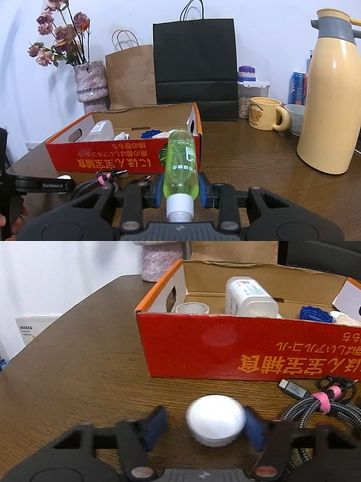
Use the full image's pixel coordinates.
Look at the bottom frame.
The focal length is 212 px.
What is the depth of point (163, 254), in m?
0.43
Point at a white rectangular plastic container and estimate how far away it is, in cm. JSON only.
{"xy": [249, 298], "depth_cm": 20.7}
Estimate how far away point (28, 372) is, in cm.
20.8
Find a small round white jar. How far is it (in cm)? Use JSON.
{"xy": [216, 420], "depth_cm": 13.3}
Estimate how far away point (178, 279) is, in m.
0.31
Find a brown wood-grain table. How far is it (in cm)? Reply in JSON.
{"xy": [79, 367], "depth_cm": 21.7}
